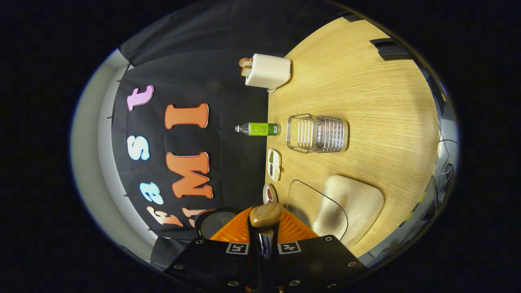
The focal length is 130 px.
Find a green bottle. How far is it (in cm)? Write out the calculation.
Pixel: (261, 129)
Opposite edges: (235, 129), (278, 129)
Span in the image = 278 − 235 = 43 px
Real span ≈ 19.2 cm
Depth = focal length × real span / span in the image = 130 × 19.2 / 43 = 58.0 cm
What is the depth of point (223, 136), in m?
0.778
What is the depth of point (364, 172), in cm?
18.9
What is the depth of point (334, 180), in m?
0.264
